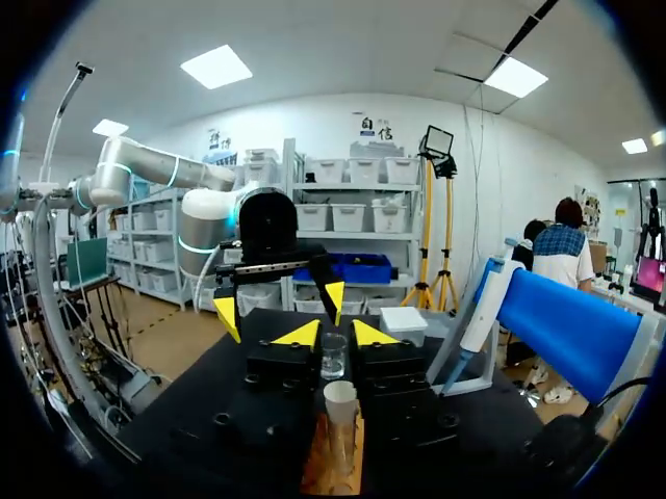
(1) Find the difference in distance from the camera, the spot at (443, 285) versus the white box @ (404, 324).
[A] 1.38 metres
[B] 1.98 metres
Solution: A
(2) Check: the spot at (246, 307) nearer than 1.1 metres to camera?
[A] No
[B] Yes
Solution: A
(3) Between the white box @ (404, 324) and the spot at (517, 210), how far is it?
[A] 2.80 metres
[B] 1.64 metres
Solution: A
